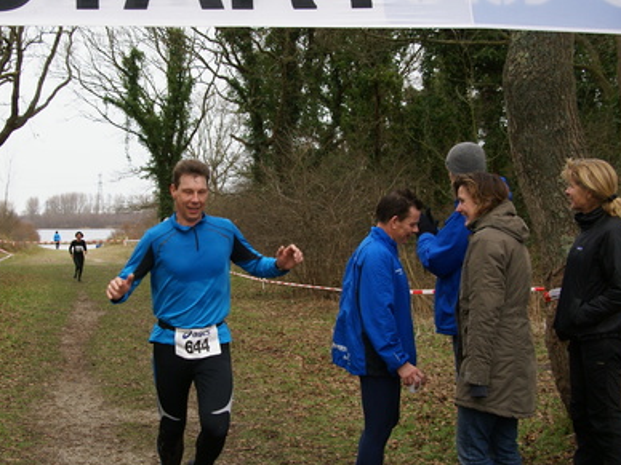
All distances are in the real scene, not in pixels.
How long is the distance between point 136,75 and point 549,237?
34304 millimetres

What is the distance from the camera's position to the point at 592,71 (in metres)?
21.5

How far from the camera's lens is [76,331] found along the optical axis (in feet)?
49.6

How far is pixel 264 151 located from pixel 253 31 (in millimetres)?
4247

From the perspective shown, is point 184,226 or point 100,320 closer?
point 184,226

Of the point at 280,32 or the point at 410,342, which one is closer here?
the point at 410,342

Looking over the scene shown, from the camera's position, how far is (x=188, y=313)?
189 inches

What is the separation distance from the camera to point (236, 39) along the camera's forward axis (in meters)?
29.6

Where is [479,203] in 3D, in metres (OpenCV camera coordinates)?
(0.93, -0.16, 4.60)

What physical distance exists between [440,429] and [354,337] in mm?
2803

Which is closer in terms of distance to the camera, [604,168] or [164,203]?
[604,168]

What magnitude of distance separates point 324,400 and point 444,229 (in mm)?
4201

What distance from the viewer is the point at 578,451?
497 centimetres

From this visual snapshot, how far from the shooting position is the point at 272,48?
28.2 metres

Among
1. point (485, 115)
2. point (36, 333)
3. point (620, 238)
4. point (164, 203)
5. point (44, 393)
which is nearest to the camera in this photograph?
point (620, 238)

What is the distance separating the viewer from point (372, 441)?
4881 mm

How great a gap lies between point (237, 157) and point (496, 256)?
29834mm

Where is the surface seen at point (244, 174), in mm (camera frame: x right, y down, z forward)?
(-2351, -2029, 28888)

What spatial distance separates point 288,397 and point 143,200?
105ft

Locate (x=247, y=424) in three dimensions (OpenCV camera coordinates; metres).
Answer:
(-0.61, 1.84, 7.80)

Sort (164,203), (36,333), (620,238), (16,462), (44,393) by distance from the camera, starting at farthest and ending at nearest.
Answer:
(164,203) > (36,333) > (44,393) > (16,462) > (620,238)

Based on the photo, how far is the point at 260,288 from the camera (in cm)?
2244

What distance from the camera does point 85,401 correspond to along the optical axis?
29.2ft
